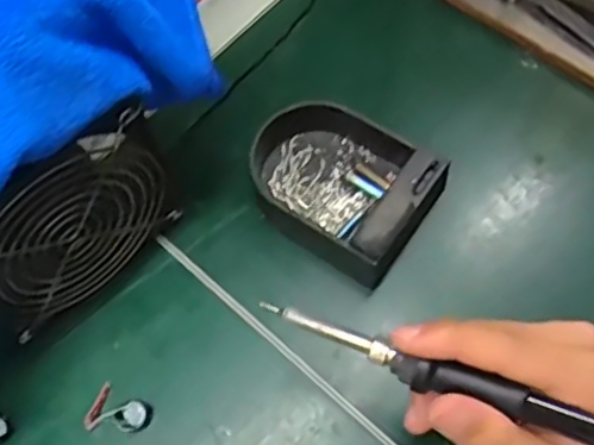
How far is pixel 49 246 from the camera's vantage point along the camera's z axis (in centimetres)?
35.8

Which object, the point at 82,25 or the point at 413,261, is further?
the point at 413,261

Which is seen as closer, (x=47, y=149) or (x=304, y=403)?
(x=47, y=149)

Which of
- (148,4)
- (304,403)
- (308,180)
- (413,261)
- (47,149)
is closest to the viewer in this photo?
(47,149)

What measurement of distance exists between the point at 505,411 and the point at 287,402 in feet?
0.401

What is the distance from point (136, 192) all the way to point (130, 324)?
7.7 cm

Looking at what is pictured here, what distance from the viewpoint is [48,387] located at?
1.286 feet

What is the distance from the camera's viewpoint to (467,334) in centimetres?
30.0

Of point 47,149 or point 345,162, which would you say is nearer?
point 47,149

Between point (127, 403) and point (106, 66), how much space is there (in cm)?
17.8

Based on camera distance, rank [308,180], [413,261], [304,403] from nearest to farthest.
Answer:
[304,403]
[308,180]
[413,261]

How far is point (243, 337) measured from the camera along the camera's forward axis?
15.50 inches

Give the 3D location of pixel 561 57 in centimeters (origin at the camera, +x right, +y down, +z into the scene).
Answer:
(15.9, -9.9, 46.2)

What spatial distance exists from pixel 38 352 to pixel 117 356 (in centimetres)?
4.5

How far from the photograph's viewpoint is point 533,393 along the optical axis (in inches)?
11.92

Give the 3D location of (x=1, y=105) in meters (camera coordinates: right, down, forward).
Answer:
(-0.112, -0.044, 0.276)

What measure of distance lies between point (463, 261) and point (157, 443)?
0.222 metres

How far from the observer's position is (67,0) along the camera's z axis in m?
0.291

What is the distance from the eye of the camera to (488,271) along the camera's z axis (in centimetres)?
47.3

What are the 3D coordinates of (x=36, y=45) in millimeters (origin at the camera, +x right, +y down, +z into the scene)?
(-101, -68, 284)

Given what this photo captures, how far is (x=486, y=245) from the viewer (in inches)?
18.18

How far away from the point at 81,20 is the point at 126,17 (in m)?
0.022

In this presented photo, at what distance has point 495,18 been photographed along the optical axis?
47.7 cm
